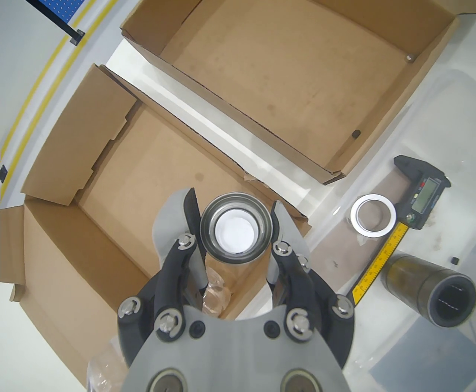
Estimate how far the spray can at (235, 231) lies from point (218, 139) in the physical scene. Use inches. 7.0 inches
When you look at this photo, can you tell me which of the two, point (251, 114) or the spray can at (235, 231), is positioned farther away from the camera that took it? Point (251, 114)
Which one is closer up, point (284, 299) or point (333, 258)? Point (284, 299)
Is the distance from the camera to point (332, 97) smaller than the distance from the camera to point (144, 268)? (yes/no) Yes
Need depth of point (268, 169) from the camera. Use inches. 9.2 inches
